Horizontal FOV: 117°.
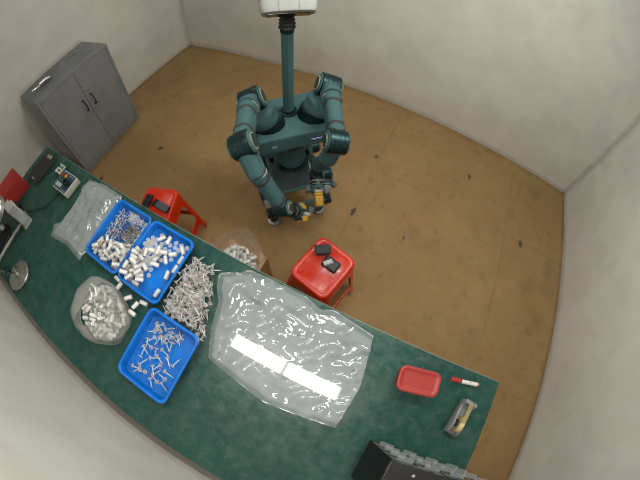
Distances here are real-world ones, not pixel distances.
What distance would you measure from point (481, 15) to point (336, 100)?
62.26 inches

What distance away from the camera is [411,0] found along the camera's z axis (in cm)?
181.1

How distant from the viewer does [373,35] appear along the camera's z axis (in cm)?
223.6

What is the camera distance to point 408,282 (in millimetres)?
2032

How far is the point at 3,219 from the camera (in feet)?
4.06

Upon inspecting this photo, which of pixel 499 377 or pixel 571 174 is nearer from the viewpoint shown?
pixel 499 377

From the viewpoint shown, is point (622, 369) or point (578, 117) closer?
point (622, 369)

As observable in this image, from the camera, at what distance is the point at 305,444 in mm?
960

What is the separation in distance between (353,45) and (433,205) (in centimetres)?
158.0

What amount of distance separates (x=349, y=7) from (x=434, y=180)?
5.336ft

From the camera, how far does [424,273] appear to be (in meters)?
2.06

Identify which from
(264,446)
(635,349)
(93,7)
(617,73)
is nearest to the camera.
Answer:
(264,446)

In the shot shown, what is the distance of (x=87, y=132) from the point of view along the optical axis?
2.06 meters

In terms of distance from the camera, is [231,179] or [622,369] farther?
[231,179]

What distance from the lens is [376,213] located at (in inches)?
88.17

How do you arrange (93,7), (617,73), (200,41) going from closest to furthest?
(617,73) → (93,7) → (200,41)

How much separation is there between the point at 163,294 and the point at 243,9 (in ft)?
9.33

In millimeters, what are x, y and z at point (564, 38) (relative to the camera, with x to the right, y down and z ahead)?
(1738, -1432, 1407)

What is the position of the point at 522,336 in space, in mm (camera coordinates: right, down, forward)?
(1489, 710, 1893)

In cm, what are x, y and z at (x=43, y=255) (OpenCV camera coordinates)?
(-143.4, 8.0, 117.5)

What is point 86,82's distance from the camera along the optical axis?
1.79m

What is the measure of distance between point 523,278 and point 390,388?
66.93 inches

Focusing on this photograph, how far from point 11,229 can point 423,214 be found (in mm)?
2820
